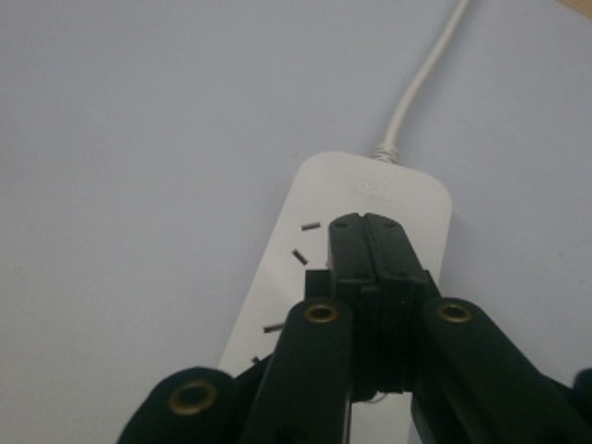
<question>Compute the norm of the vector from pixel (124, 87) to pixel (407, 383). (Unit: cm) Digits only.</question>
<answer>23.6</answer>
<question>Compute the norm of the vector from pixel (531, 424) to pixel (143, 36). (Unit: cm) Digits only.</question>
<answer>29.1</answer>
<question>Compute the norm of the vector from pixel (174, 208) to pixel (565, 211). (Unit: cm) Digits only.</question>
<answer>19.4</answer>
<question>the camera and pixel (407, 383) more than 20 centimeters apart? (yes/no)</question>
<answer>No</answer>
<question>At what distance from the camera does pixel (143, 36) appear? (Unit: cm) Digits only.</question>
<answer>26.4</answer>
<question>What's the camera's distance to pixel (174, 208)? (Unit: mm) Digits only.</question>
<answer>204</answer>
